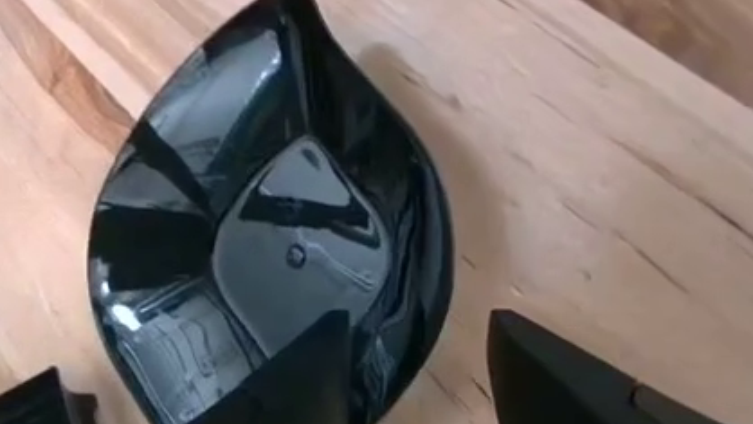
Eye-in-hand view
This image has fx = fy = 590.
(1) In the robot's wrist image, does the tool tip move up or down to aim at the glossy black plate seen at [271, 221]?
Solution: up
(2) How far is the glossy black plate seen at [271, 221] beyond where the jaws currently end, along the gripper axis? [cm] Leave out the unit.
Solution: 1.7
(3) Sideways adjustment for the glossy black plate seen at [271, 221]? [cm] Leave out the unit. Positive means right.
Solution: -3.0
